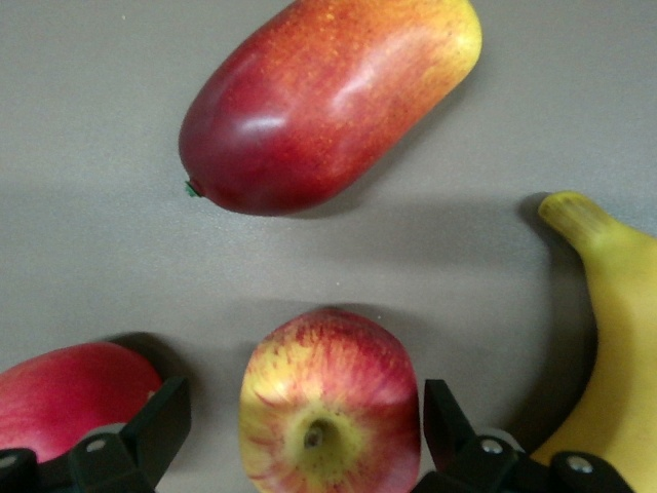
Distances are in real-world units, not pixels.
how far away is pixel (597,113) from pixel (276,188)
approximately 0.145m
Could you estimate how far pixel (378,455) is from the camera?
approximately 0.128m
Depth to pixel (573,55), please.
approximately 0.173m
Relative to the camera, is pixel (597,113) farther off than pixel (629,449)?
yep
Tell me the distance between pixel (378,455) and pixel (629,449).
approximately 0.099m
